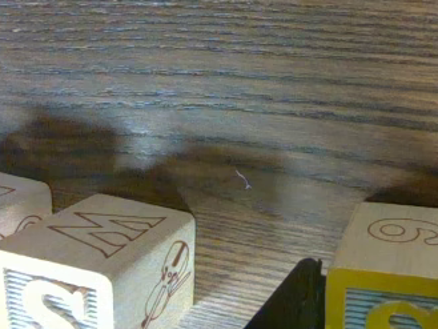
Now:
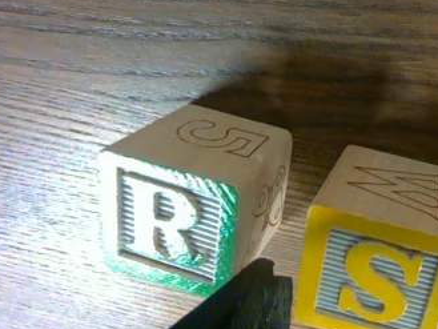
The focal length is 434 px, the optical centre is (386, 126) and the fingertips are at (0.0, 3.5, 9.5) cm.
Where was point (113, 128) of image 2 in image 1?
out of view
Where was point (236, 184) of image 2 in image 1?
out of view
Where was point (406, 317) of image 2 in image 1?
out of view
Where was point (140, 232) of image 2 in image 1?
out of view
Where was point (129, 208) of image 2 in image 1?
out of view
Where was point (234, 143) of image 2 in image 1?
out of view
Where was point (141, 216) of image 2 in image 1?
out of view
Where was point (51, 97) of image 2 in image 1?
out of view
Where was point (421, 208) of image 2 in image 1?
[101, 246]
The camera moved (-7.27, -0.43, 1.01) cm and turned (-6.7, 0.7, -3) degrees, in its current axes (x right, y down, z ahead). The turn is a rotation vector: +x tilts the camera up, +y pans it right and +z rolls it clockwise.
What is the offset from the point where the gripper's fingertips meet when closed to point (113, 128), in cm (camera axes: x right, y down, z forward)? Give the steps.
Same point in image 1: out of view, so can't triangulate
Depth: about 11.8 cm
Right of the camera = (x - centre x) * depth / focal length = (113 - 386) * 11.8 / 434 = -7.4 cm
Down from the camera = (y - centre y) * depth / focal length = (128 - 126) * 11.8 / 434 = 0.1 cm
From the fingertips = (right, down, depth) - fingertips = (-7.4, 0.1, 11.8) - (0.0, 3.5, 9.5) = (-7.4, -3.4, 2.3) cm
Between the fingers? no
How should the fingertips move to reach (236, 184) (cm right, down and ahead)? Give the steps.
Same point in image 1: out of view, so can't triangulate
Depth: about 8.4 cm
Right of the camera = (x - centre x) * depth / focal length = (236 - 386) * 8.4 / 434 = -2.9 cm
Down from the camera = (y - centre y) * depth / focal length = (184 - 126) * 8.4 / 434 = 1.1 cm
From the fingertips = (right, down, depth) - fingertips = (-2.9, 1.1, 8.4) - (0.0, 3.5, 9.5) = (-2.9, -2.4, -1.1) cm
Between the fingers? no
